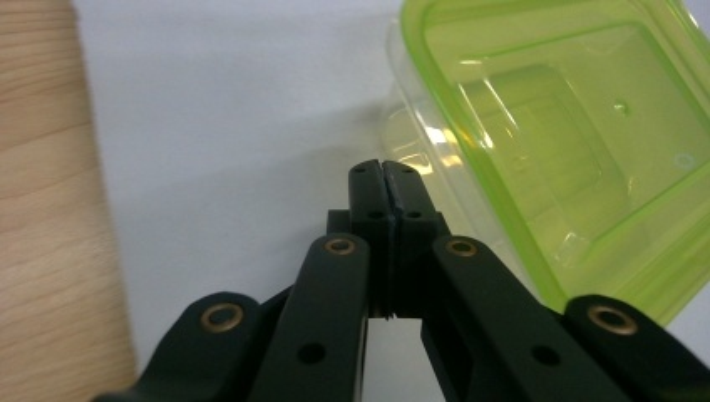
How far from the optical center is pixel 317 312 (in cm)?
5.8

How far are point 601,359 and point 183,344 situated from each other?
62 mm

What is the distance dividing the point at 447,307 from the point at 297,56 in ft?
0.500

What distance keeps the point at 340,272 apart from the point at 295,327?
0.016 m

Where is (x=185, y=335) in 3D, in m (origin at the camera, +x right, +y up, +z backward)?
(-0.026, -0.020, -0.055)

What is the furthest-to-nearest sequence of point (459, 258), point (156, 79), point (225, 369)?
point (156, 79)
point (459, 258)
point (225, 369)

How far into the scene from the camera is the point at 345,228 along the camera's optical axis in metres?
0.088

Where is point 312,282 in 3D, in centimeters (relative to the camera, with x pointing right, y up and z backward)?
(-0.8, -1.4, -6.5)

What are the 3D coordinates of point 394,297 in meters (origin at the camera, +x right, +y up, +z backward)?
(0.009, -0.023, -0.086)

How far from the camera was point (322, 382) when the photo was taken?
0.156 ft

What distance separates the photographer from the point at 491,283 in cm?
6.5

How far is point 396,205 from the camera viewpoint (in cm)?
8.8

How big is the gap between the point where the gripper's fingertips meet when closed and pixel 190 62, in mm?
110

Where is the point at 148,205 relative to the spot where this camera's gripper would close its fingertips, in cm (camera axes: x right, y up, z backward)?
(-8.4, -0.6, -3.0)

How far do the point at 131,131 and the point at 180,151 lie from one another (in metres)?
0.020

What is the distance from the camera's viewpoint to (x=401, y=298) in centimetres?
8.6

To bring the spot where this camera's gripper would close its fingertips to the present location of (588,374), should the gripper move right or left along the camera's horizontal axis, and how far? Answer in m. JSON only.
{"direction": "right", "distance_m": 0.026}

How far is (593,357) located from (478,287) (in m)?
0.019

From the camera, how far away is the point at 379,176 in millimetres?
104

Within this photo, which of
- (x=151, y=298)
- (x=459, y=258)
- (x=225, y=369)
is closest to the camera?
(x=225, y=369)

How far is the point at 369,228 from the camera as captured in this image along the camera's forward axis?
0.083 meters

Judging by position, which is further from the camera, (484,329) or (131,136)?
(131,136)

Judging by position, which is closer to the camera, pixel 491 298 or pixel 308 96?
pixel 491 298

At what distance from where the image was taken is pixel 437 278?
73mm

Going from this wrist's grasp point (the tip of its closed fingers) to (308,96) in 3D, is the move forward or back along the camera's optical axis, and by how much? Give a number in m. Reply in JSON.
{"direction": "forward", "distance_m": 0.068}
